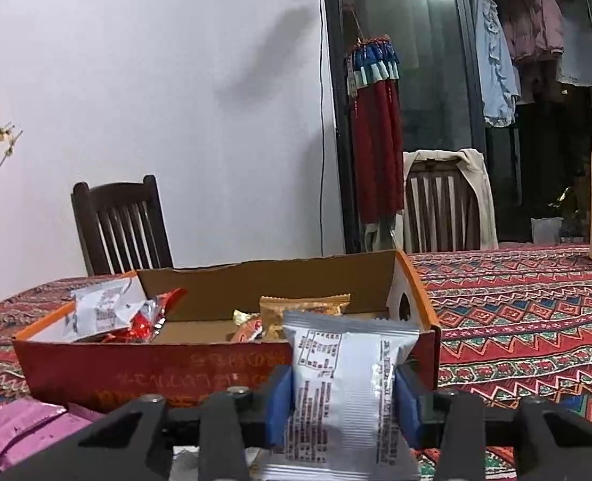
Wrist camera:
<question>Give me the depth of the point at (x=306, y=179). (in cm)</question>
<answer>199.5cm.</answer>
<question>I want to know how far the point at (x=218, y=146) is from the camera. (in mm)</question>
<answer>1980mm.</answer>
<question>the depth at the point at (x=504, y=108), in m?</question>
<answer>2.244m.</answer>
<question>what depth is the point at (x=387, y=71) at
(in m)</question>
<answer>1.470m.</answer>
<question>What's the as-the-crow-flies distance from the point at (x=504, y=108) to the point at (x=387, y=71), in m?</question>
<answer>1.267m.</answer>
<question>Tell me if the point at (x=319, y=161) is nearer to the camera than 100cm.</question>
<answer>No.</answer>
